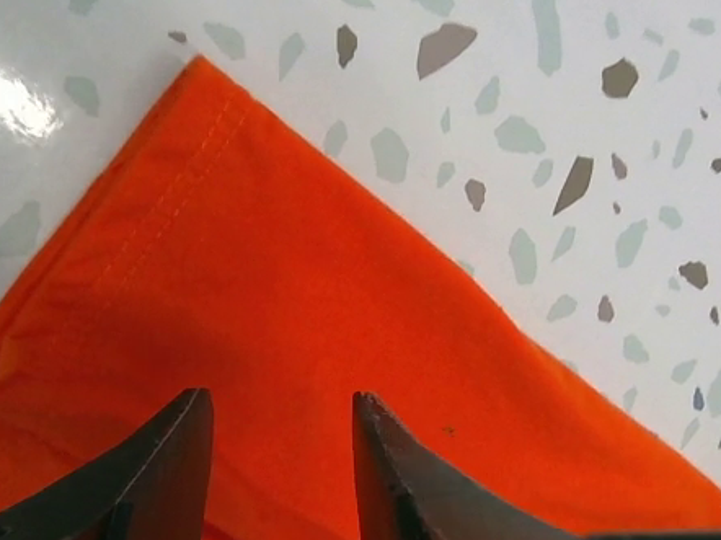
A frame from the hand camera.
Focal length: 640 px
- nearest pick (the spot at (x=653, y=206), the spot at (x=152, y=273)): the spot at (x=152, y=273)
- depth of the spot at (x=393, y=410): 216mm
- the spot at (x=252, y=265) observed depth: 189mm
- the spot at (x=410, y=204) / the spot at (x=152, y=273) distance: 88mm
